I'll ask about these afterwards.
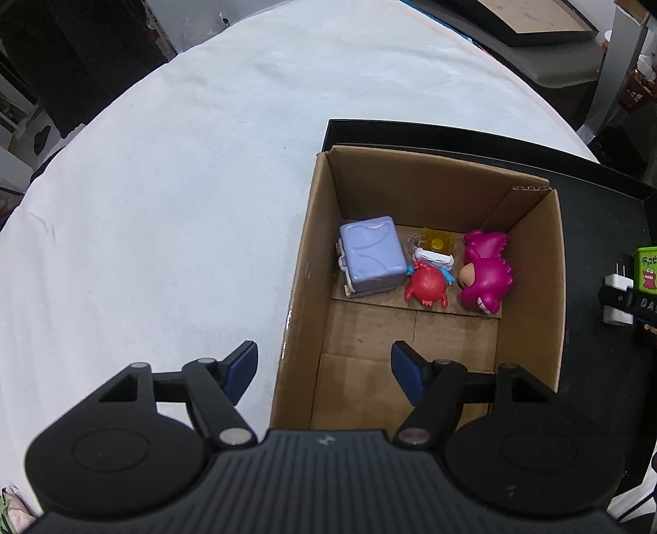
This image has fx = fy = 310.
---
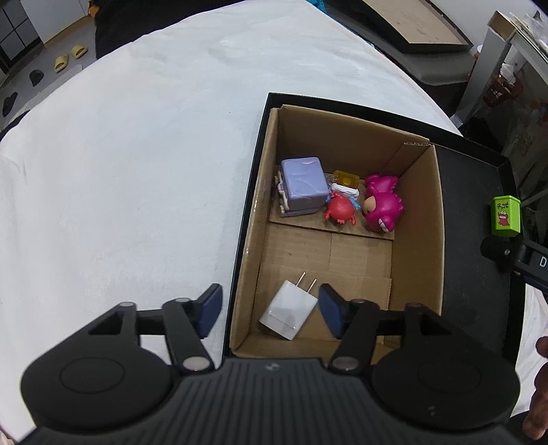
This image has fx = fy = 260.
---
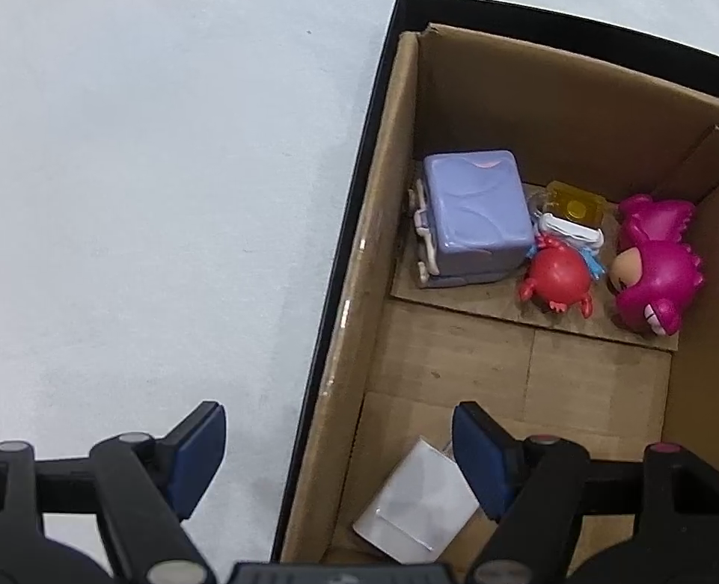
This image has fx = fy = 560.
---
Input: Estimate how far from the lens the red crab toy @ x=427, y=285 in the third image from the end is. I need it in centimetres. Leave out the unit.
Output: 20.1
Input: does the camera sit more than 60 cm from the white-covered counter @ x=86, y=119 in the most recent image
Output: Nope
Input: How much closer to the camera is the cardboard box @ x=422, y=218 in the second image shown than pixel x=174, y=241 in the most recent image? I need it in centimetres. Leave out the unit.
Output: 6.6
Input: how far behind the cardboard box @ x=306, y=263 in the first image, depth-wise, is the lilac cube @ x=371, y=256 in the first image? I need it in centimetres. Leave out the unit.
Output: 3.5
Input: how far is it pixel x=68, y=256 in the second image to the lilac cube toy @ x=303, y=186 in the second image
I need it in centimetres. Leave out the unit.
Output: 29.5
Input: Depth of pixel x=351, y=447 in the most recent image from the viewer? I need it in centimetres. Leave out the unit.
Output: 21.7
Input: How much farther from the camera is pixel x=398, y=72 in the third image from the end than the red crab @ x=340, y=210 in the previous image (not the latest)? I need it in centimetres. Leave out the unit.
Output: 6.9
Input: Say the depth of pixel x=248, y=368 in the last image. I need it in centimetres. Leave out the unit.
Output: 24.5
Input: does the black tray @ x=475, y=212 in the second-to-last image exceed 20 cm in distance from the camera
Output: Yep
